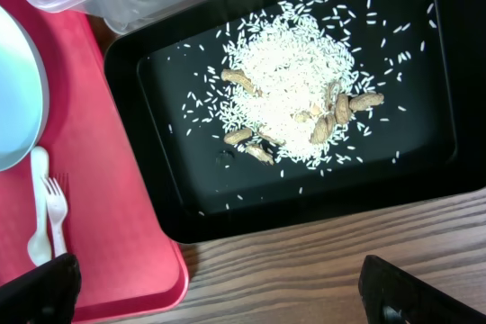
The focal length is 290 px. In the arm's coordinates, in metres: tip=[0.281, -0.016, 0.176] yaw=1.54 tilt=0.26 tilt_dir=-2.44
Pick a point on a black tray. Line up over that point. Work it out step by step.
Black tray: pixel (447, 135)
Going straight down, the gripper lands at: (255, 154)
Offset right in the picture ≈ 0.153 m
Offset up in the picture ≈ 0.023 m
Picture right, in the arm's axes = (cos(yaw), sin(yaw)) = (cos(1.54), sin(1.54)) = (0.031, 1.000)
Picture up, in the arm's axes = (-sin(yaw), cos(yaw)) = (-1.000, 0.031)
Move = offset right × picture right + offset up × picture up = 0.153 × (0.031, 1.000) + 0.023 × (-1.000, 0.031) = (-0.018, 0.154) m
New position = tip + move = (0.281, -0.016) + (-0.018, 0.154) = (0.263, 0.138) m
Distance to move = √((-0.018)² + 0.154²) = 0.155 m
Lined up before moving (within 0.02 m)? 0.155 ≥ 0.02, so no
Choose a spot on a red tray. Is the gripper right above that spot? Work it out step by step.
Red tray: pixel (133, 268)
Going straight down, the gripper lands at: (255, 154)
Offset right in the picture ≈ -0.134 m
Offset up in the picture ≈ -0.139 m
Picture right, in the arm's axes = (cos(yaw), sin(yaw)) = (cos(1.54), sin(1.54)) = (0.031, 1.000)
Picture up, in the arm's axes = (-sin(yaw), cos(yaw)) = (-1.000, 0.031)
Move = offset right × picture right + offset up × picture up = -0.134 × (0.031, 1.000) + (-0.139) × (-1.000, 0.031) = (0.135, -0.138) m
New position = tip + move = (0.281, -0.016) + (0.135, -0.138) = (0.416, -0.154) m
Distance to move = √(0.135² + (-0.138)²) = 0.193 m
Lined up (within 0.02 m)? 0.193 ≥ 0.02, so no
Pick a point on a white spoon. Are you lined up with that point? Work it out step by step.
White spoon: pixel (39, 243)
Going straight down, the gripper lands at: (255, 154)
Offset right in the picture ≈ -0.250 m
Offset up in the picture ≈ -0.119 m
Picture right, in the arm's axes = (cos(yaw), sin(yaw)) = (cos(1.54), sin(1.54)) = (0.031, 1.000)
Picture up, in the arm's axes = (-sin(yaw), cos(yaw)) = (-1.000, 0.031)
Move = offset right × picture right + offset up × picture up = -0.250 × (0.031, 1.000) + (-0.119) × (-1.000, 0.031) = (0.111, -0.254) m
New position = tip + move = (0.281, -0.016) + (0.111, -0.254) = (0.392, -0.270) m
Distance to move = √(0.111² + (-0.254)²) = 0.277 m
Lined up (within 0.02 m)? 0.277 ≥ 0.02, so no
